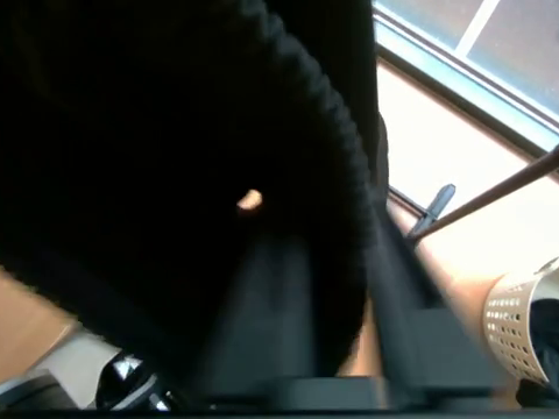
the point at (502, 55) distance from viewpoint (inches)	40.5
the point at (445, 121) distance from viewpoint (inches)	45.2
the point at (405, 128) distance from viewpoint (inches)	45.5
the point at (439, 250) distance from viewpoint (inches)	42.4
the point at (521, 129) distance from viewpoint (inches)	42.2
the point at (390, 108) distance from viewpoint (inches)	46.2
